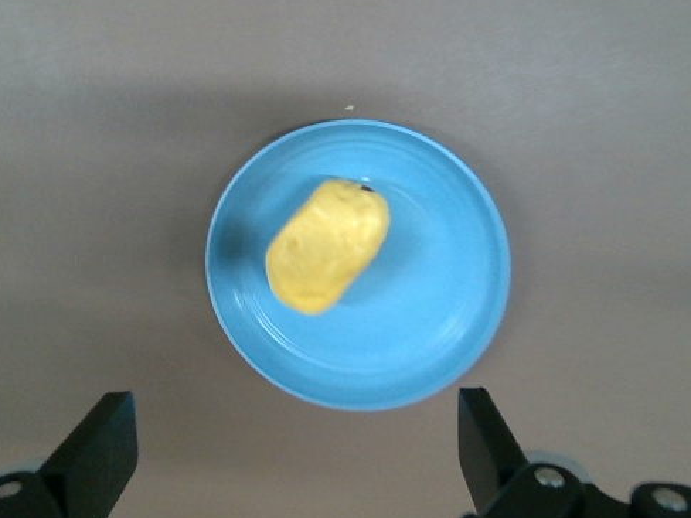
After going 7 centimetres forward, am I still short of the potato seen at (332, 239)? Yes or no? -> Yes
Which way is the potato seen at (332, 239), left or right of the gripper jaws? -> Right
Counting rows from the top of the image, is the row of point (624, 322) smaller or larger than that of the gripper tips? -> Smaller
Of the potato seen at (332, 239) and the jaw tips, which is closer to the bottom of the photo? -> The jaw tips
